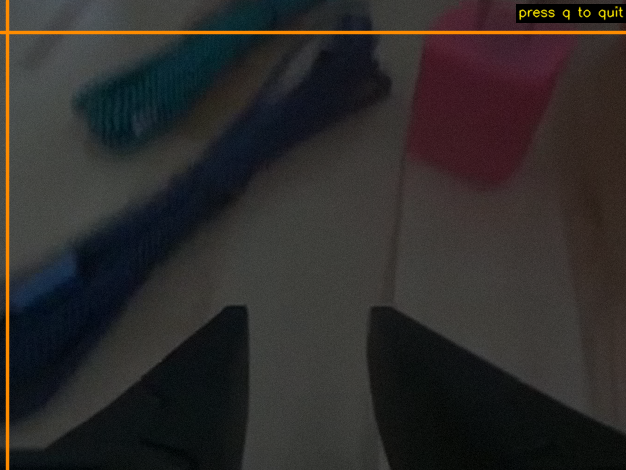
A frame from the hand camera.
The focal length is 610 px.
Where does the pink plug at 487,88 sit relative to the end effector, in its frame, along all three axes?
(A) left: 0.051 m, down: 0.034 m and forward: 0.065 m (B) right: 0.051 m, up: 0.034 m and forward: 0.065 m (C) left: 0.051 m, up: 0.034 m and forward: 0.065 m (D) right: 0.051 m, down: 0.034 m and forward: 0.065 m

B

